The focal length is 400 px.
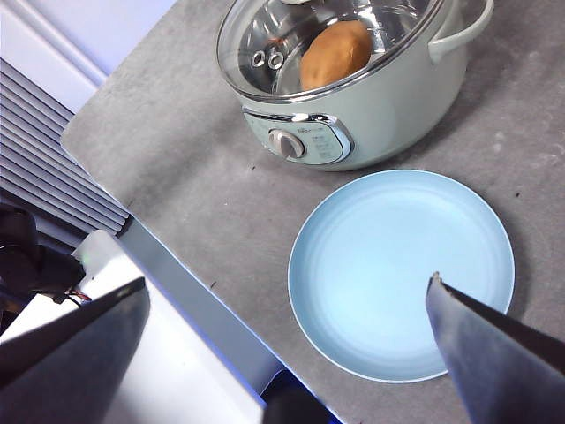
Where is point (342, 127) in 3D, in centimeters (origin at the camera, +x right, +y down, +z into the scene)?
(4.8, -7.6, 36.3)

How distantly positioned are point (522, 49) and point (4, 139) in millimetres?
1447

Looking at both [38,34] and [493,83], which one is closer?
[493,83]

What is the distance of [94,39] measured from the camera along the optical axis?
1.343 meters

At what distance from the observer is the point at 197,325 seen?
0.466 m

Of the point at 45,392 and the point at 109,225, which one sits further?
the point at 109,225

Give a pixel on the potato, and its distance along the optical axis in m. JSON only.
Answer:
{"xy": [335, 53], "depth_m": 0.401}

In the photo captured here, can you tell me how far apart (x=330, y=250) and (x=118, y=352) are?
0.318 metres

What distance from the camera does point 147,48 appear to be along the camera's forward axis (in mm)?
794

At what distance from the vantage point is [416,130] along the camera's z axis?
0.390 meters

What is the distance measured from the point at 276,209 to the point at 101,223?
4.500 feet

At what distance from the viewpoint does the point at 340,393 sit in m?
0.353

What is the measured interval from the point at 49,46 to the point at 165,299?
117.1 centimetres

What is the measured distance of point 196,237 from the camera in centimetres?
51.0

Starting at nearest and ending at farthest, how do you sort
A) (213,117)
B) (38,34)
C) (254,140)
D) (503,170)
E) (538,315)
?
(538,315)
(503,170)
(254,140)
(213,117)
(38,34)

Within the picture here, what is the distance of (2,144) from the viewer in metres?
1.283

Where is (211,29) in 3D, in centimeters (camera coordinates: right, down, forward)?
(-14.1, -32.8, 72.4)

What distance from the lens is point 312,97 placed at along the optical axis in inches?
13.53
